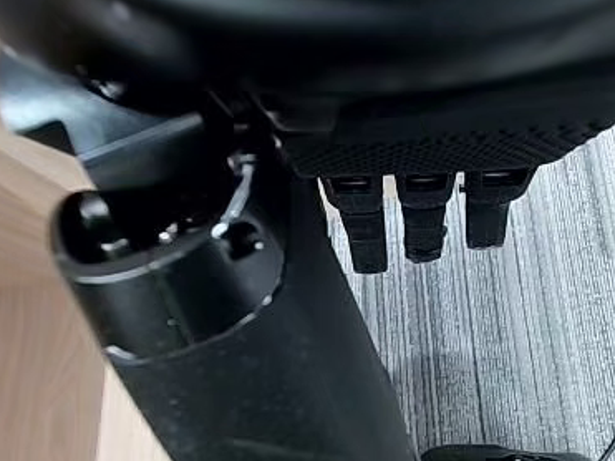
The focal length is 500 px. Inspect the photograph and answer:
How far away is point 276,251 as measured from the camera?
0.220 ft

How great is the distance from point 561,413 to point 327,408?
53.8cm

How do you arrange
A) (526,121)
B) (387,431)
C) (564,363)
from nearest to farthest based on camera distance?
(526,121)
(387,431)
(564,363)

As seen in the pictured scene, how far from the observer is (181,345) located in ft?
0.20

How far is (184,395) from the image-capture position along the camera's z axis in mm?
65

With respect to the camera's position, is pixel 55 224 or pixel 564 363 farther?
pixel 564 363

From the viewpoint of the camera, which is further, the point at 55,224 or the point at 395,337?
the point at 395,337

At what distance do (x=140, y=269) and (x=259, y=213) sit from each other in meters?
0.02

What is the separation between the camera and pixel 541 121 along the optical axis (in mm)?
61

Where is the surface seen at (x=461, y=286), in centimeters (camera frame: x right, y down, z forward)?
(18.9, 6.8, 59.8)

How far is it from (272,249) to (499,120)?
0.03m

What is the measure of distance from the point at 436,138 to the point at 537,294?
1.847 ft

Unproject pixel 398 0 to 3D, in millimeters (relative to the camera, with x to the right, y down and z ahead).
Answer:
(8, -20, 47)

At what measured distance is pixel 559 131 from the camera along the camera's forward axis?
0.06m

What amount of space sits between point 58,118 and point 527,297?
584 millimetres

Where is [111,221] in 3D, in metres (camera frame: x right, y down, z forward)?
(-0.024, -0.001, 0.067)

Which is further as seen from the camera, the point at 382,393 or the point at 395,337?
the point at 395,337

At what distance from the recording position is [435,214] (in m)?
0.14

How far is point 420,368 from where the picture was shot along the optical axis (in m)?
0.58

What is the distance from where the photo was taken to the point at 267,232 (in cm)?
6.6

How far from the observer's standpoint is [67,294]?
63.1 centimetres

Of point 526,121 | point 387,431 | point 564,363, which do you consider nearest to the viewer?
point 526,121

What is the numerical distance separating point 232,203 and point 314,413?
0.03 metres
